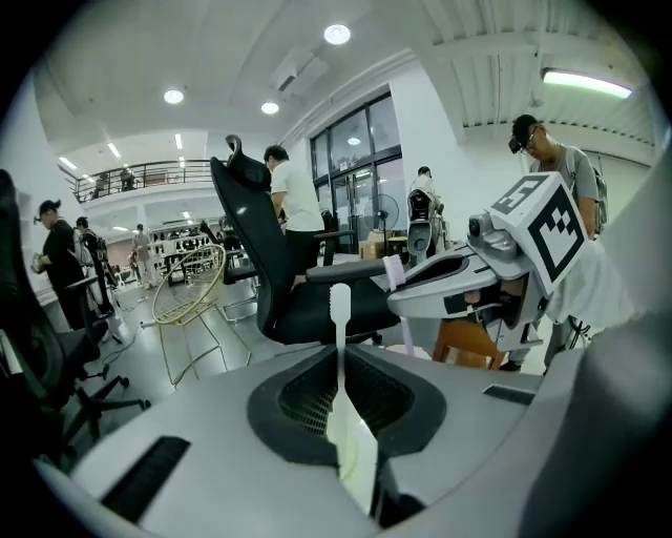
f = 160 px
Checking the point at (x=249, y=147) against the point at (x=427, y=304), the farther from the camera turns out to be the point at (x=249, y=147).
Looking at the point at (x=412, y=197) and the point at (x=212, y=192), what sits nearer the lens is the point at (x=412, y=197).
Straight-line distance, the point at (x=412, y=197) to the point at (x=297, y=295): 1.92 metres.
